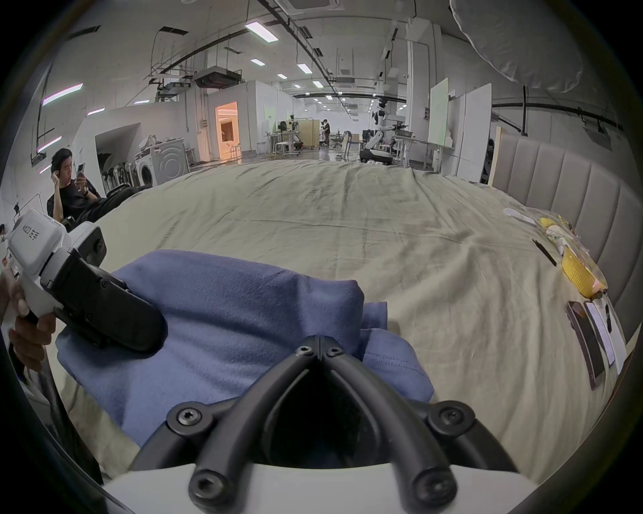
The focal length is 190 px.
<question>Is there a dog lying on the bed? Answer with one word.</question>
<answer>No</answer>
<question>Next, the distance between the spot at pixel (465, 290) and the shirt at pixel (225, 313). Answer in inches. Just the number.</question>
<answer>9.1</answer>
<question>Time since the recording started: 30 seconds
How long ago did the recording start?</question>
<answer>The recording started 30 seconds ago.</answer>
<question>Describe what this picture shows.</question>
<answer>A wide, round-edged view looks across a bed with a pale green sheet and a folded blue cloth on it, with a gripper in front and a large bright room with a seated person behind.</answer>
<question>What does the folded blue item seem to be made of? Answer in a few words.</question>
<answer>Soft fabric</answer>
